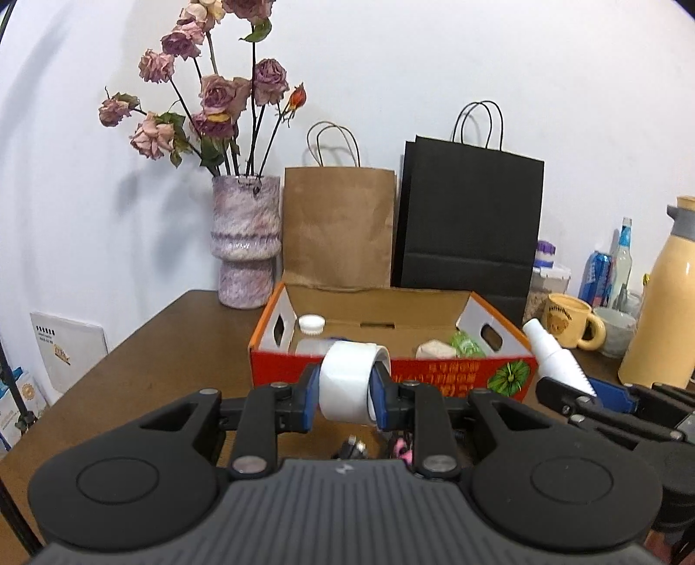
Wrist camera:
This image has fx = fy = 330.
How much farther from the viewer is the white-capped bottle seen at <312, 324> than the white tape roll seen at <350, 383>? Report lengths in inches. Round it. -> Approx. 15 inches
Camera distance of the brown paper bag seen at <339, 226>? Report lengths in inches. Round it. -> Approx. 23 inches
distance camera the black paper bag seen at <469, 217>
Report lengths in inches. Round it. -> Approx. 21 inches
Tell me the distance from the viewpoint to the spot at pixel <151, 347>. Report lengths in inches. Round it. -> Approx. 17 inches
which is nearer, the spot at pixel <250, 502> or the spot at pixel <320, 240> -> The spot at pixel <250, 502>
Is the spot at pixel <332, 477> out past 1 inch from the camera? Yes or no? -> Yes
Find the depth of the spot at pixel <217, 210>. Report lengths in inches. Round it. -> Approx. 21 inches
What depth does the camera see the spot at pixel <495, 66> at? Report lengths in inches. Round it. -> Approx. 21 inches
